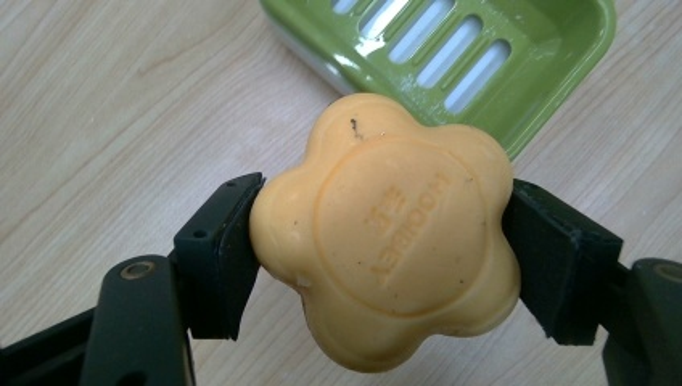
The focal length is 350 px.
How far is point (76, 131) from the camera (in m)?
0.169
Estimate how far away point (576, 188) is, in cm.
17.1
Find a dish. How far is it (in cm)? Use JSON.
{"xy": [554, 49], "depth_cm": 15.0}
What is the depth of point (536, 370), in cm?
17.2
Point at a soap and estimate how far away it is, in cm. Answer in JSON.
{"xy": [386, 234], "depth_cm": 6.6}
